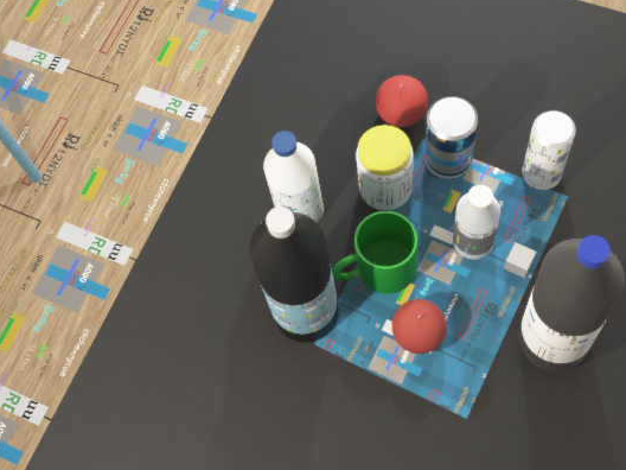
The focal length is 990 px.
Measure the can at (548, 150) to the bottle at (293, 176), straight line.
1 foot

Measure the straight-line distance from the point at (517, 278) to the point at (114, 406).
2 feet

I want to know how far the point at (517, 278) is from the camera.
4 feet

Could you check which is nearer to the camera, the point at (299, 272) or the jar at (384, 167)?
The point at (299, 272)

From where this photo was taken, how far away is the bottle at (293, 176)?
4 feet

